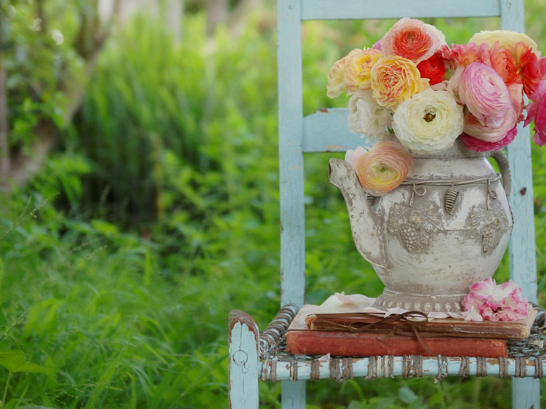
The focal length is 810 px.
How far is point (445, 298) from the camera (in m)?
0.915
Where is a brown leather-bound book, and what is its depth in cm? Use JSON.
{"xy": [426, 327], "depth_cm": 85.0}
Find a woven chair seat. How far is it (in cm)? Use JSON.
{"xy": [518, 363], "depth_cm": 82.5}
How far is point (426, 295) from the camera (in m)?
0.919
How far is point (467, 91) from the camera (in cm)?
84.9
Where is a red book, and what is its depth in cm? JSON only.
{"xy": [382, 342], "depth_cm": 84.3}
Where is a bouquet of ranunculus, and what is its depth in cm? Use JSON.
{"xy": [445, 96], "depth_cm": 85.9}
